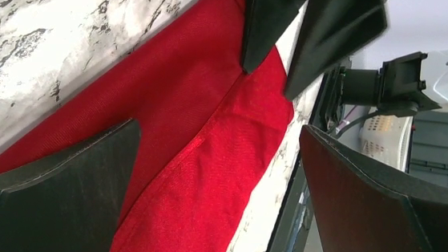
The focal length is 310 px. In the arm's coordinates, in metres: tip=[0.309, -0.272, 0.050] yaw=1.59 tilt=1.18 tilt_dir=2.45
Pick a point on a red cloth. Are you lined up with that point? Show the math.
Red cloth: pixel (212, 120)
Going straight down, the gripper lands at: (161, 125)
Gap right in the picture ~ 0.049 m
Gap up in the picture ~ -0.006 m
Picture right, in the arm's axes = (cos(yaw), sin(yaw)) = (cos(1.59), sin(1.59)) = (-0.019, 1.000)
Picture up, in the arm's axes = (-sin(yaw), cos(yaw)) = (-1.000, -0.019)
Move = gap right * picture right + gap up * picture up = 0.049 * (-0.019, 1.000) + (-0.006) * (-1.000, -0.019) = (0.005, 0.049) m
Target = tip + move = (0.309, -0.272) + (0.005, 0.049) = (0.314, -0.223) m
Length of the move = sqrt(0.005**2 + 0.049**2) = 0.049 m
Lined up (within 0.02 m)? 0.049 >= 0.02, so no
